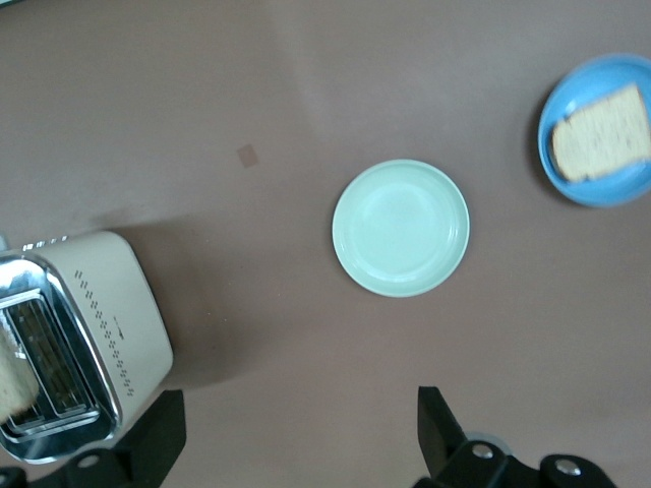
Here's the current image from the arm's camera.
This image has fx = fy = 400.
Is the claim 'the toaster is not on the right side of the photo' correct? Yes
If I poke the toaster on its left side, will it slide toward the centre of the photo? Yes
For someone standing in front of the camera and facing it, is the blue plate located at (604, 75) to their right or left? Left
